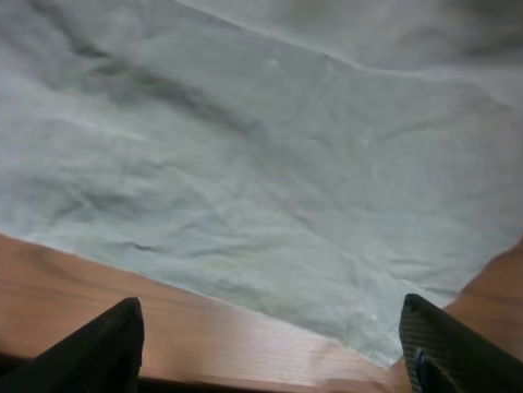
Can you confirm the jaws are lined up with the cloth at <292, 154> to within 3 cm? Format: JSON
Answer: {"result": true}
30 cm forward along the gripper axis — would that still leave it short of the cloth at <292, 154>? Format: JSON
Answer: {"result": false}
